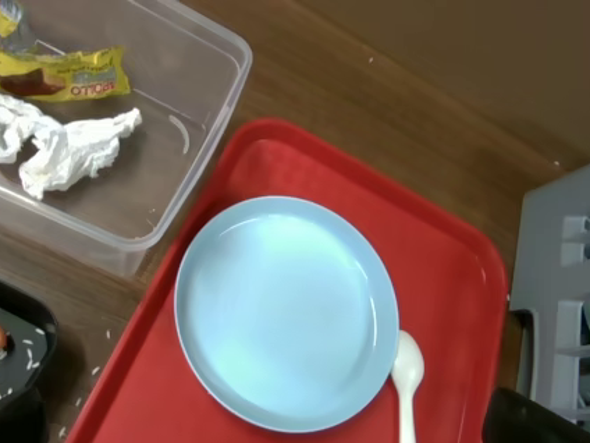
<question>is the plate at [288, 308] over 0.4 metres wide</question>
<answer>No.</answer>
